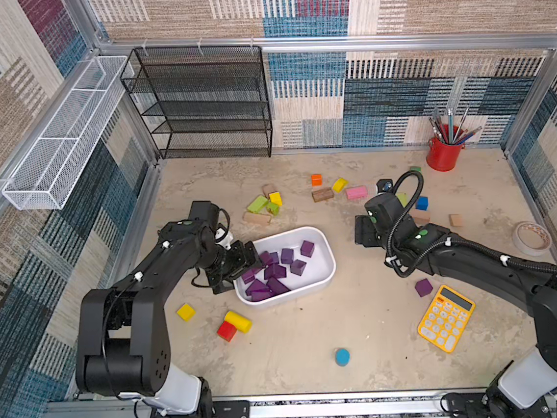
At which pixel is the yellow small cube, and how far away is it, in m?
(186, 312), 0.890 m
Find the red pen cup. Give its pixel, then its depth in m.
(441, 156), 1.159 m
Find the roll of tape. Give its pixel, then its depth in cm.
(524, 248), 97.8 cm
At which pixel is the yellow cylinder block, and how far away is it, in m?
(240, 323), 0.860 m
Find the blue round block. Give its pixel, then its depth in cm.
(342, 355), 81.6 cm
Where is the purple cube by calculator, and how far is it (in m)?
(424, 287), 0.914 m
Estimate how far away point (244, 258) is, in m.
0.796
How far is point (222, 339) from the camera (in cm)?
85.2
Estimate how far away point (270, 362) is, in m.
0.826
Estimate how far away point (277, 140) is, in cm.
123.5
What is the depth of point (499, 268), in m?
0.524
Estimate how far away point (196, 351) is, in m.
0.845
